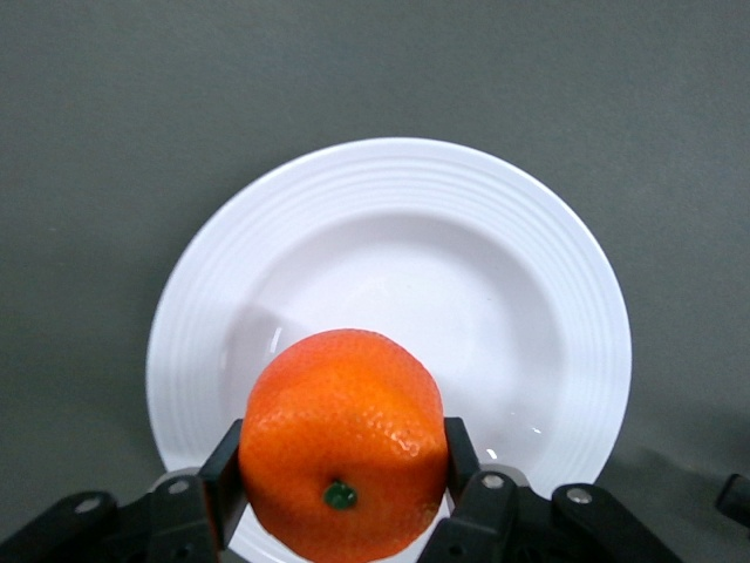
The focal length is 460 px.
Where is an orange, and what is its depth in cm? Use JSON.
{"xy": [342, 443], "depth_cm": 12.1}
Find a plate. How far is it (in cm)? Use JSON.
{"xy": [211, 317], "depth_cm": 20.0}
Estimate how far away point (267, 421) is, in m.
0.13
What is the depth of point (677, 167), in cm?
23.5
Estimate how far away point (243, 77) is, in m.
0.21
